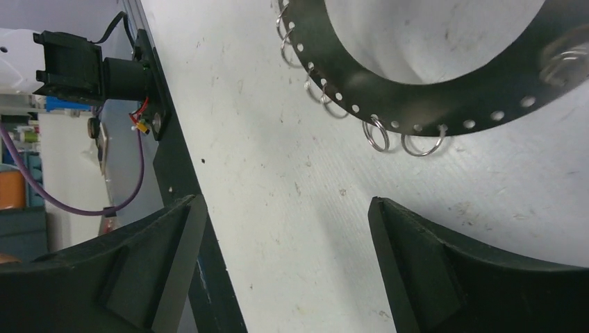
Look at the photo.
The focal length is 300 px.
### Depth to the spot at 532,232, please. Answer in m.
About 0.122 meters.

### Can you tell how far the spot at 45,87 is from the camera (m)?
It's about 0.380 meters away.

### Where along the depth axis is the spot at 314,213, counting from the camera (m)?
Around 0.220 meters.

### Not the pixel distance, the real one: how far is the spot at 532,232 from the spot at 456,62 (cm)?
It comes to 8.1 centimeters.

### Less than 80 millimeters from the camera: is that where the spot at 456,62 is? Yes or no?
no

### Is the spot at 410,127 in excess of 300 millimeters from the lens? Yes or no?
no

